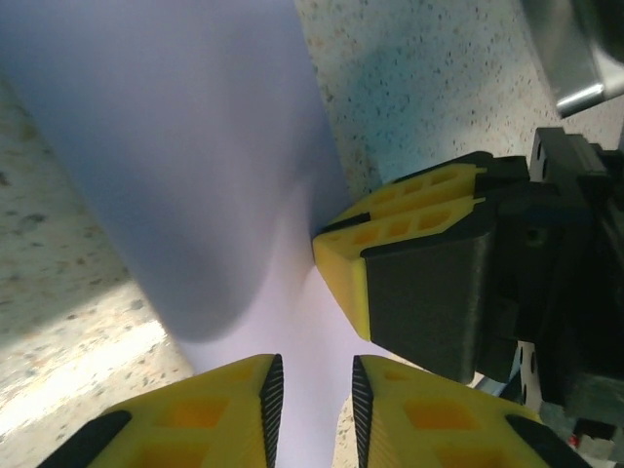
The scene depth at the spot at pixel column 577, row 117 is 27.9 cm.
In camera coordinates, the spot at pixel column 512, row 413 has a depth of 6.3 cm.
From where the picture was taken, the spot at pixel column 525, row 318 is about 10.9 cm away.
